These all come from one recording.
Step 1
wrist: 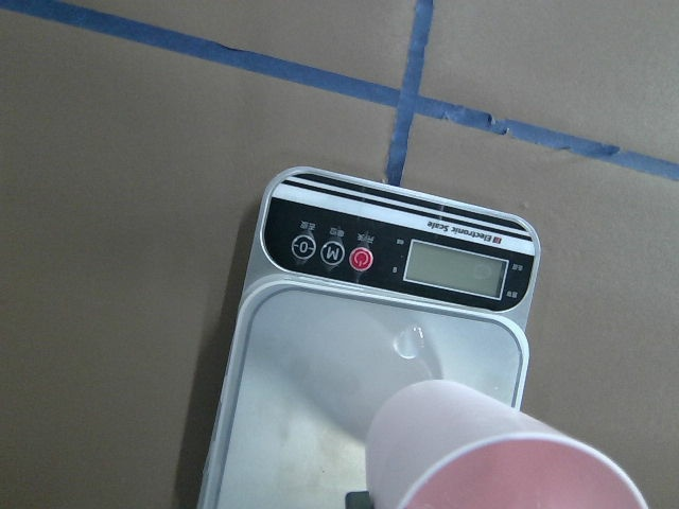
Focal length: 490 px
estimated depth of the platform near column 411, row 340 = 24.1 cm
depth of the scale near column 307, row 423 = 23.6 cm
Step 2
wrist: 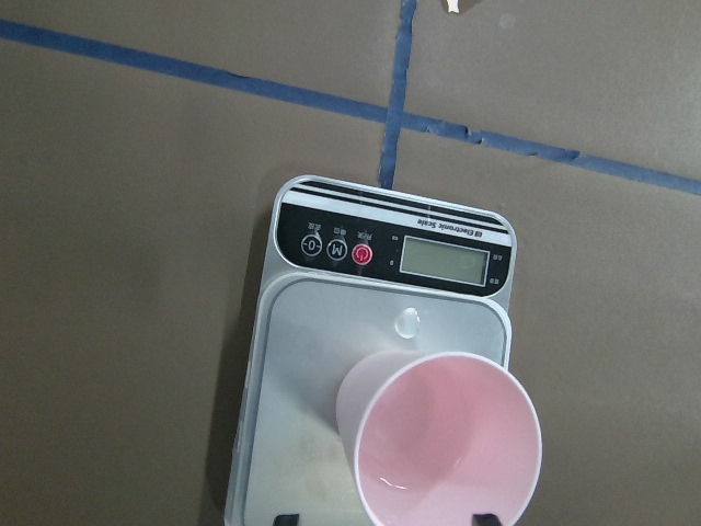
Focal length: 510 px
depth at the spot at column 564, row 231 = 37.4 cm
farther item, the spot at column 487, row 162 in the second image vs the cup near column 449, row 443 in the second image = The spot at column 487, row 162 in the second image
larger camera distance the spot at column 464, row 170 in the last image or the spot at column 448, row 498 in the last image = The spot at column 464, row 170 in the last image
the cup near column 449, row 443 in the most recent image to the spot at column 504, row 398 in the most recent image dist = 4.5 cm
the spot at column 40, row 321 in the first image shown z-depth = 23.7 cm
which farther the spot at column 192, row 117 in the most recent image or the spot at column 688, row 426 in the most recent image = The spot at column 688, row 426 in the most recent image
